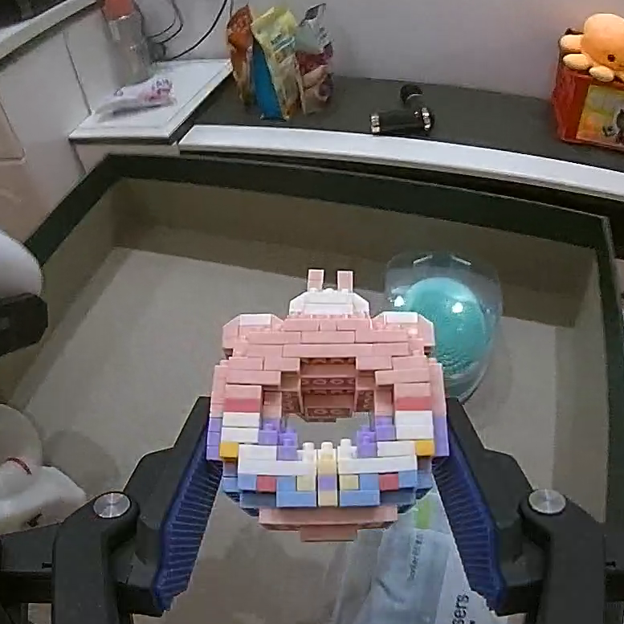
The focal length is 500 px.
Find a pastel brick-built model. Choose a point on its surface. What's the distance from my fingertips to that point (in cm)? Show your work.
Where the fingertips would meet: at (328, 423), depth ≈ 12.9 cm
Pastel brick-built model: at (327, 361), depth ≈ 10.4 cm
Ahead = object depth − fingertip depth = 10.4 − 12.9 = -2.5 cm
Right of the fingertips ≈ 0.0 cm
Down from the fingertips ≈ -2.1 cm
Total distance = √(ahead² + right² + down²) = √((-2.5)² + 0.0² + (-2.1)²) = 3.3 cm
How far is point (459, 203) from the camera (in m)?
0.229
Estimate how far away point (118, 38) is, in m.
1.068
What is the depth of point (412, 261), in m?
0.225
